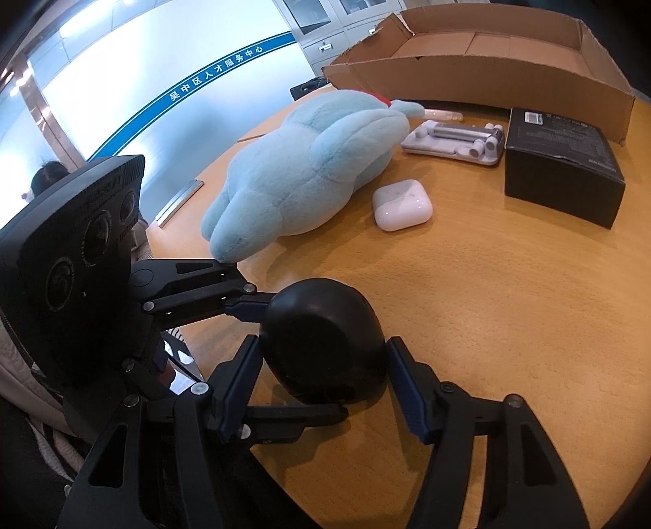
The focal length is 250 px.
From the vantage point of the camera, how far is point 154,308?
110mm

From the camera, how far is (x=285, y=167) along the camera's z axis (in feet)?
0.490

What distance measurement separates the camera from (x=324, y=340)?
99 mm

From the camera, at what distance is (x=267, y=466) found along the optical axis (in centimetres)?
11.0

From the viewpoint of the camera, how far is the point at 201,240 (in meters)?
0.330

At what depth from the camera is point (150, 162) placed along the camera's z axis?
104.1 centimetres

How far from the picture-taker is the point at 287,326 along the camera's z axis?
3.97 inches

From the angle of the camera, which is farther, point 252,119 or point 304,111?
point 252,119

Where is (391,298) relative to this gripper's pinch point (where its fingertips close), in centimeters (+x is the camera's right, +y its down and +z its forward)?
(4.2, -1.8, 2.0)

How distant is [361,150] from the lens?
137 mm

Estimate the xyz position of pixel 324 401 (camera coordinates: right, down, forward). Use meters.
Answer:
(0.001, 0.061, 0.103)

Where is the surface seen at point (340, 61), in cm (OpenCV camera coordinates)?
(3.1, -34.1, 30.5)

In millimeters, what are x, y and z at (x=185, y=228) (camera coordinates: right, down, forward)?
(-243, -71, 393)

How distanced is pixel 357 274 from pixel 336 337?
0.262 feet

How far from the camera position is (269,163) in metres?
0.149

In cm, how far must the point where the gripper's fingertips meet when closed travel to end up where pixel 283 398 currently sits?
5.1

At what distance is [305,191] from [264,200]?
0.088 ft

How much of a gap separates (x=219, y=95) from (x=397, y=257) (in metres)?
1.477

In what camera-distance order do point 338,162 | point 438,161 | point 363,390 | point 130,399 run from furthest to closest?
point 438,161 > point 338,162 > point 363,390 > point 130,399

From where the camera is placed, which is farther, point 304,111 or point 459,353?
point 304,111

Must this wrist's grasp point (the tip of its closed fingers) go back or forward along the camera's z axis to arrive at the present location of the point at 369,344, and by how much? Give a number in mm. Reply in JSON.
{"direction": "back", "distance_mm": 29}

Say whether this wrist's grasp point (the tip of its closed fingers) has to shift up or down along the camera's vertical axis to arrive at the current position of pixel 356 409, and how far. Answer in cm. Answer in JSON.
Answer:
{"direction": "down", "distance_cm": 3.8}

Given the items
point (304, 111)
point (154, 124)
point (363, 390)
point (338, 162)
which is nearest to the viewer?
point (363, 390)

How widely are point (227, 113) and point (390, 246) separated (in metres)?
1.477

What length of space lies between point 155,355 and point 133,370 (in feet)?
0.070

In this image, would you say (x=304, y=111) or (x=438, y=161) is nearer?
(x=304, y=111)
